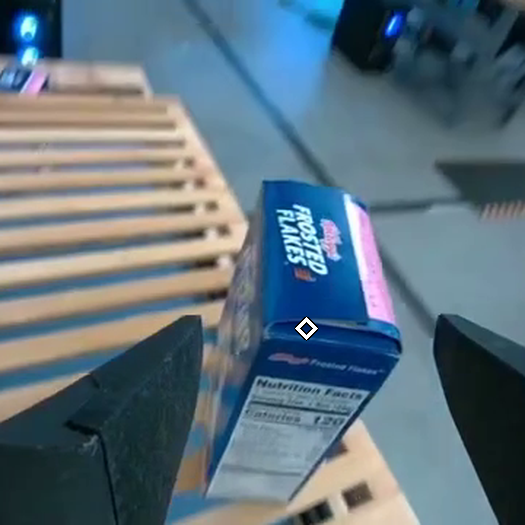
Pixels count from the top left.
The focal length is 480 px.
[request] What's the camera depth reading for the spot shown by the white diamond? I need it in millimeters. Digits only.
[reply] 132
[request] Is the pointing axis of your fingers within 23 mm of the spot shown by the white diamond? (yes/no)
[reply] yes
